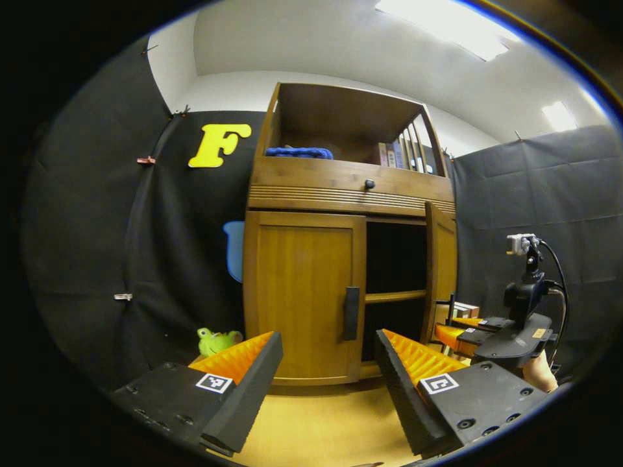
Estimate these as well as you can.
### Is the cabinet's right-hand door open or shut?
Open

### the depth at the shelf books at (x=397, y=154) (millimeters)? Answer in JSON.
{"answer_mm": 805}

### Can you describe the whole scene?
A wooden cabinet with two doors, a drawer and an open upper shelf stands in front of black hangings. A yellow letter F hangs to its left, with a green frog-like toy lower down. Black gripper jaws with orange ribbed fingers reach in from the bottom, and another similar device is at the right.

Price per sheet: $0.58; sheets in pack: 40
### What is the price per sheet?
$0.58

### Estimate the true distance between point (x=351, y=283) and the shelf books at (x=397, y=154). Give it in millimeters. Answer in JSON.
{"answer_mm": 693}

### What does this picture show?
A fisheye view from a gripper shows a wooden cabinet with books on top, surrounded by black curtains.

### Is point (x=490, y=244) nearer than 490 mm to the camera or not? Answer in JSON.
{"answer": false}

